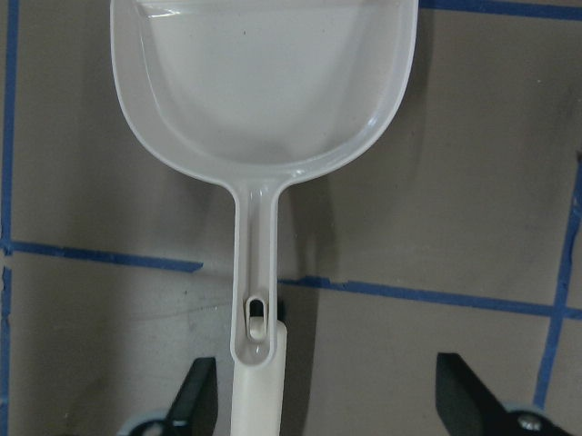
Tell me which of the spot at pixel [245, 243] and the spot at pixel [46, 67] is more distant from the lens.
The spot at pixel [46, 67].
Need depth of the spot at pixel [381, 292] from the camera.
14.3 inches.
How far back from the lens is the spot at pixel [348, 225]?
14.2 inches.
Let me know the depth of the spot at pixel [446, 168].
13.8 inches.
